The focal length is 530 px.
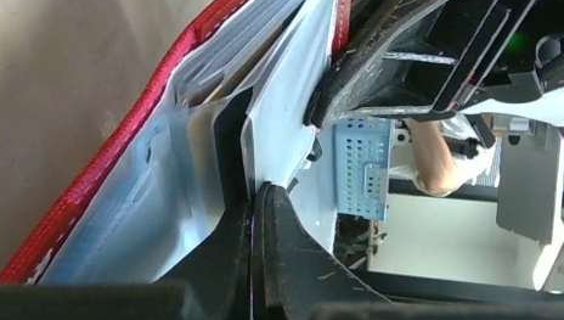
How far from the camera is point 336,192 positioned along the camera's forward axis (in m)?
0.879

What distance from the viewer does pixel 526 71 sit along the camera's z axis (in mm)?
311

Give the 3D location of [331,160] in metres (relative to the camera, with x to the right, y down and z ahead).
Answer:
(0.073, -0.001, 0.801)

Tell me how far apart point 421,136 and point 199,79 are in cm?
138.6

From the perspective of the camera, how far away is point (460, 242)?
18.731 feet

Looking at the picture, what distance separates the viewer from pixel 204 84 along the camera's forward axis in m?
0.115

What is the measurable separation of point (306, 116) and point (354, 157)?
2.141 ft

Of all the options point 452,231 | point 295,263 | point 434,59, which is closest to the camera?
point 295,263

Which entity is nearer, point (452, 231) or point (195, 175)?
point (195, 175)

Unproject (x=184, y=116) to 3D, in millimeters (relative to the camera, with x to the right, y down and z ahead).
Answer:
(-21, -9, 112)

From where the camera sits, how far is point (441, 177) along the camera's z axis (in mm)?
1412

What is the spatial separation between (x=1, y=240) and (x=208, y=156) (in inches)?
1.86

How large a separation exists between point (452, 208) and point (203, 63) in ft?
20.041

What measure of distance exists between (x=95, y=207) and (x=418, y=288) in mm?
4515

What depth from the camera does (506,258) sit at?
18.007ft

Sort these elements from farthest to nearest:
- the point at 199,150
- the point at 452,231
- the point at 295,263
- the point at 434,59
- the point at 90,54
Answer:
the point at 452,231 → the point at 434,59 → the point at 90,54 → the point at 199,150 → the point at 295,263

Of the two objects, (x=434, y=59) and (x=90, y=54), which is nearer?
(x=90, y=54)

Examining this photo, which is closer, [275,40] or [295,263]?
[295,263]

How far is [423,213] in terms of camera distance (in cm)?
600.8

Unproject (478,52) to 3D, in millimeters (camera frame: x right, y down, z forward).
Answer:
(79, -43, 212)

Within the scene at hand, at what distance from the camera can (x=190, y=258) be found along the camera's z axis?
0.095 meters

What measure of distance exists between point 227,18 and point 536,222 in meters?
1.054

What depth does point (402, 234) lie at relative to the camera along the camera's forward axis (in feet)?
19.758
